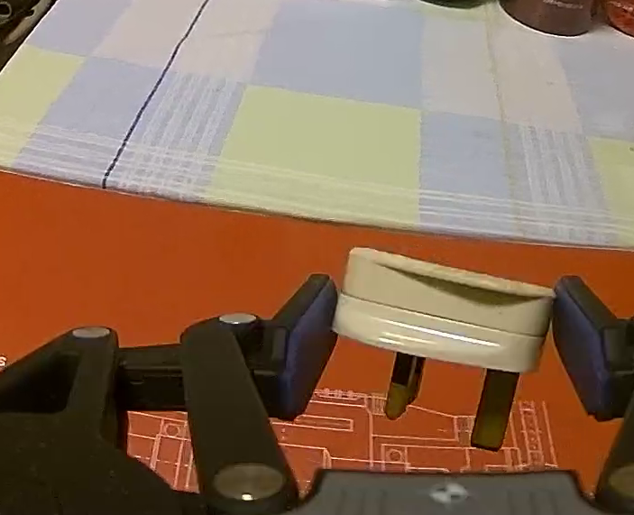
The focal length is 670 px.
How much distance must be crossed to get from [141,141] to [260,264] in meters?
0.14

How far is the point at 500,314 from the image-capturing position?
137 mm

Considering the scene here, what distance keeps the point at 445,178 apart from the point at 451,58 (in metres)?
0.17

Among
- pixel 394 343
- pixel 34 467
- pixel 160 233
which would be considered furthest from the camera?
pixel 160 233

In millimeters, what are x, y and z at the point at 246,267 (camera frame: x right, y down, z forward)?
(-44, 7, 419)

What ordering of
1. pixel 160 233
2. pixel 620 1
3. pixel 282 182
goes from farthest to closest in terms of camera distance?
1. pixel 620 1
2. pixel 282 182
3. pixel 160 233

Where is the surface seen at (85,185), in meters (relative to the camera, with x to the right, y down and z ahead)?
(-0.163, -0.044, 0.450)

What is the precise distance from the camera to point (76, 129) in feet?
1.58

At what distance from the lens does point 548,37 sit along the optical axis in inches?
25.84

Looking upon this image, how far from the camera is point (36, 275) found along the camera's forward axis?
39.4 centimetres

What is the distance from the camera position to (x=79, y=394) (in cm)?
8.5

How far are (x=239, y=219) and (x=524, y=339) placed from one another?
12.88 inches

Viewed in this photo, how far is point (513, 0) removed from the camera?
66.9 centimetres

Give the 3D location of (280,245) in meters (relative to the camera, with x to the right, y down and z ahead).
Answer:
(-0.023, -0.007, 0.435)

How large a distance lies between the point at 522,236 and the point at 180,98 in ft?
0.93

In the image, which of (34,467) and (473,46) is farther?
(473,46)

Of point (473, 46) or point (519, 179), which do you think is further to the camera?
point (473, 46)

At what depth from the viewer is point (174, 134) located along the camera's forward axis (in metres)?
0.49

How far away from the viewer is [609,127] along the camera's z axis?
55.4 centimetres

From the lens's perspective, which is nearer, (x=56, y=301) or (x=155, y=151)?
(x=56, y=301)

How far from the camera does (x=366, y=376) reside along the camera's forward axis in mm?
372

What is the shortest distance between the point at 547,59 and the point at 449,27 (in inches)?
4.18

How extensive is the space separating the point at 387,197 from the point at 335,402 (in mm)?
169
